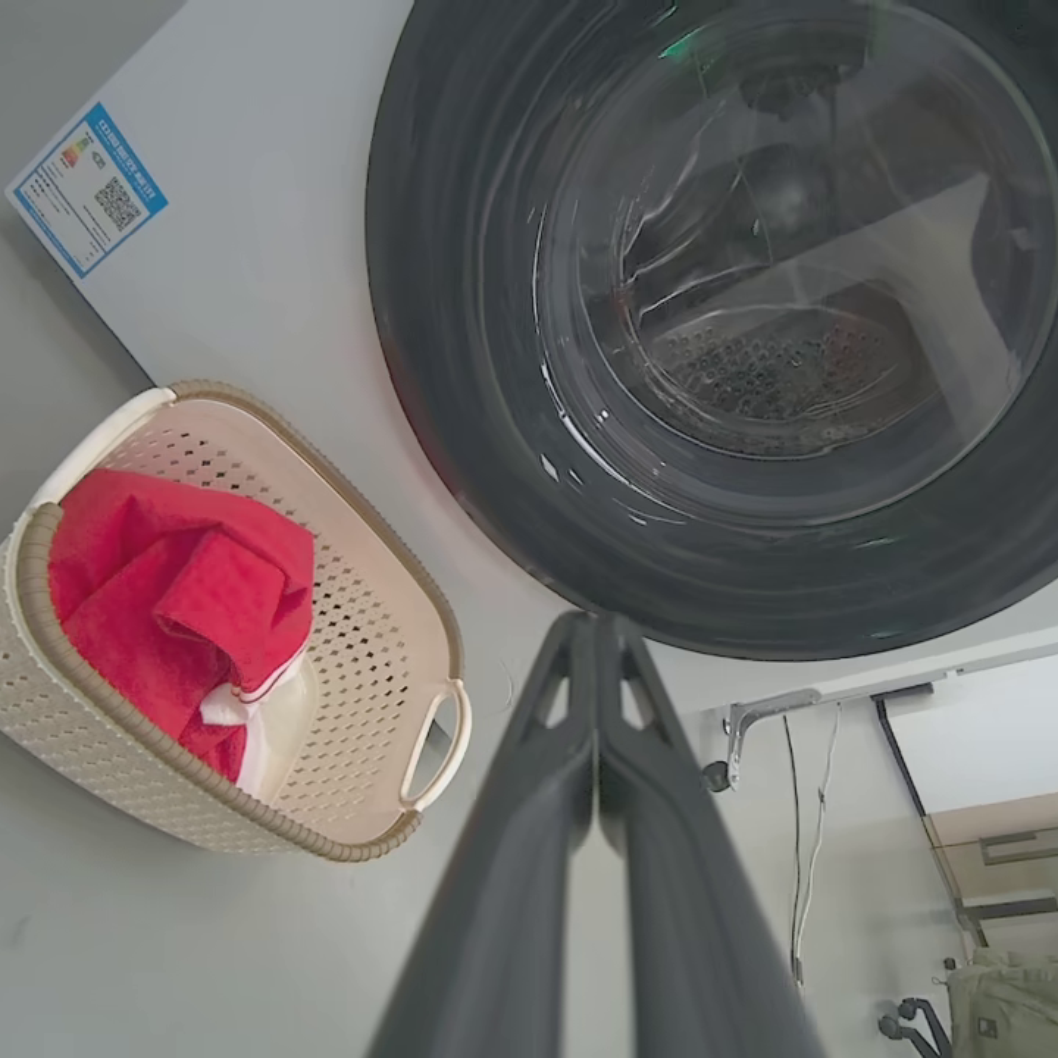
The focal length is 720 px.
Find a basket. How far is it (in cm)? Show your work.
Position in the image: (197, 435)
Edges: (114, 804), (355, 493)
Apparent size = √((355 − 114)² + (804 − 493)²) = 393 px
Real size ≈ 22.8 cm
Depth = focal length × real size ÷ apparent size = 720 × 22.8 ÷ 393 = 41.8 cm
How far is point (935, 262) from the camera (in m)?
0.40
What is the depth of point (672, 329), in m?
0.46
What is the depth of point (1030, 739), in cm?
335.4
